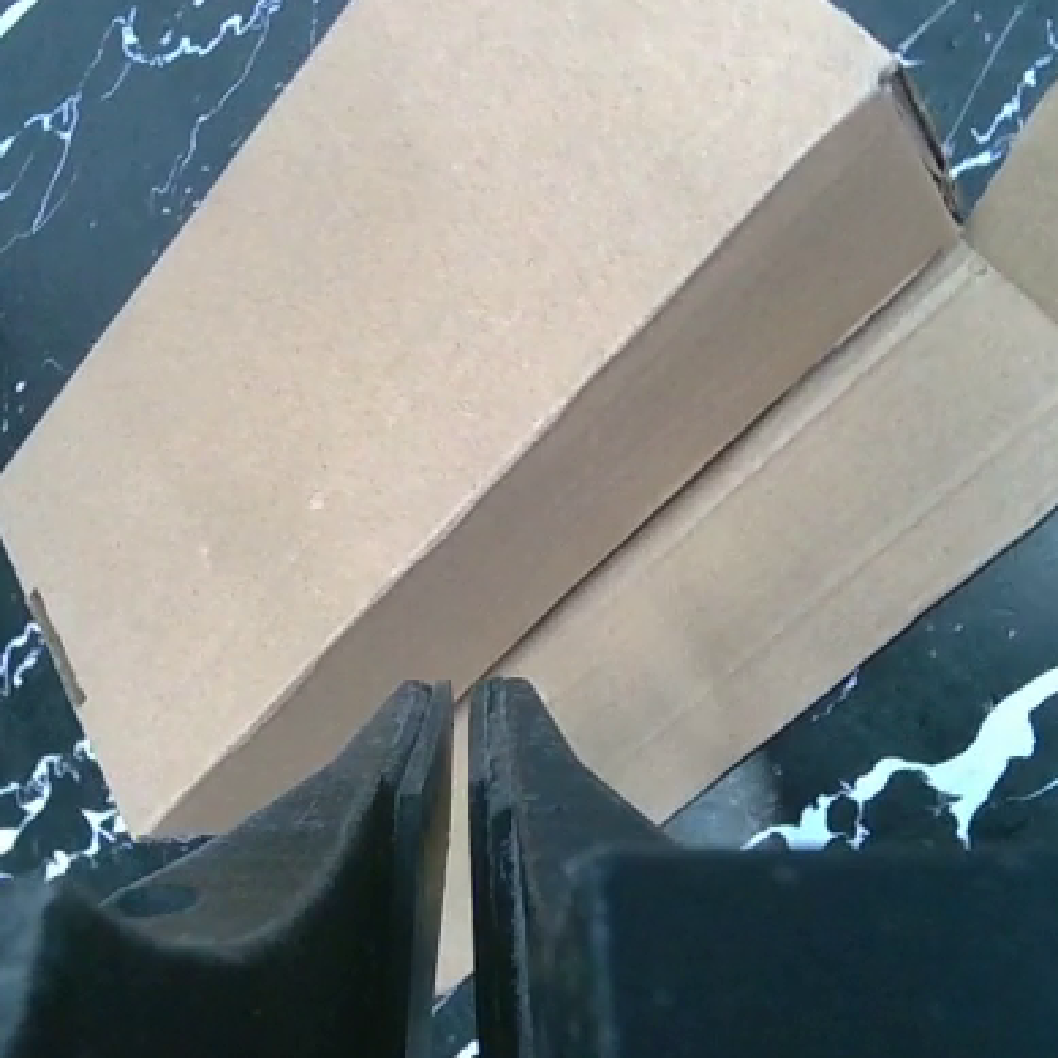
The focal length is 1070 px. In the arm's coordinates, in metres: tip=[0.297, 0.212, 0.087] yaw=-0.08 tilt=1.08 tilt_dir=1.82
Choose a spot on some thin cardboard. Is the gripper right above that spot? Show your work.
Thin cardboard: at (1034, 354)
Spot straight below the gripper: (650, 698)
Error right in the picture ≈ 0.072 m
Error up in the picture ≈ 0.057 m
Picture right, in the arm's axes = (cos(yaw), sin(yaw)) = (cos(-0.08), sin(-0.08)) = (0.997, -0.080)
Picture up, in the arm's axes = (-sin(yaw), cos(yaw)) = (0.080, 0.997)
Move = error right · picture right + error up · picture up = 0.072 · (0.997, -0.080) + 0.057 · (0.080, 0.997) = (0.076, 0.051) m
New position = tip + move = (0.297, 0.212) + (0.076, 0.051) = (0.373, 0.263) m
Distance to move = √(0.076² + 0.051²) = 0.092 m
Lined up (within 0.02 m)? 0.092 ≥ 0.02, so no
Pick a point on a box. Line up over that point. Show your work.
Box: at (586, 178)
Spot straight below the gripper: (650, 698)
Error right in the picture ≈ 0.015 m (measured in the arm's xy plane; from this camera angle, the point appears left of the landing spot)
Error up in the picture ≈ 0.077 m
Picture right, in the arm's axes = (cos(yaw), sin(yaw)) = (cos(-0.08), sin(-0.08)) = (0.997, -0.080)
Picture up, in the arm's axes = (-sin(yaw), cos(yaw)) = (0.080, 0.997)
Move = error right · picture right + error up · picture up = 0.015 · (0.997, -0.080) + 0.077 · (0.080, 0.997) = (0.021, 0.076) m
New position = tip + move = (0.297, 0.212) + (0.021, 0.076) = (0.318, 0.288) m
Distance to move = √(0.021² + 0.076²) = 0.079 m
Lined up before the move (within 0.02 m)? 0.079 ≥ 0.02, so no
